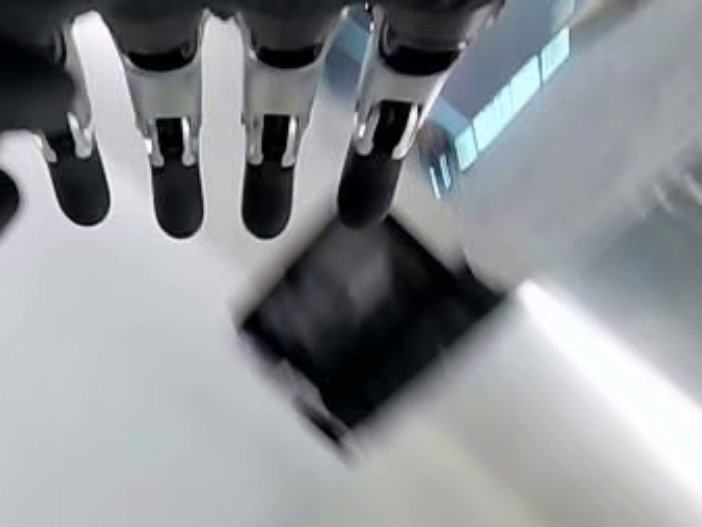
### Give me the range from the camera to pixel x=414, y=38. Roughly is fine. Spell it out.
thirteen centimetres

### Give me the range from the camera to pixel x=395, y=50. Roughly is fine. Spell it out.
fourteen centimetres

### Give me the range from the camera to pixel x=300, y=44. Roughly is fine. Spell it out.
fifteen centimetres

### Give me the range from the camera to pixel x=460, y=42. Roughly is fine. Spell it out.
fourteen centimetres

